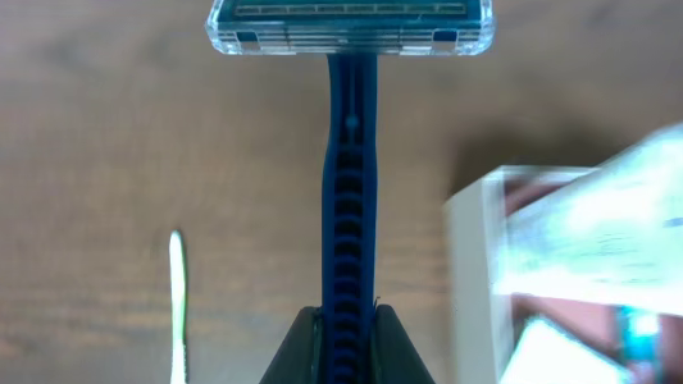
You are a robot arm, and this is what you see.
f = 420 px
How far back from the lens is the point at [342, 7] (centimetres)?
6.4 centimetres.
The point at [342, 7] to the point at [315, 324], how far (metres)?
0.059 metres.
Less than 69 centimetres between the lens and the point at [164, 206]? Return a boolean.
True
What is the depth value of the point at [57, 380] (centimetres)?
30.9 centimetres.
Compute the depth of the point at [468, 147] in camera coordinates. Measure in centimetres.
38.7 centimetres.
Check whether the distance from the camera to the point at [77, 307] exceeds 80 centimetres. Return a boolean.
False
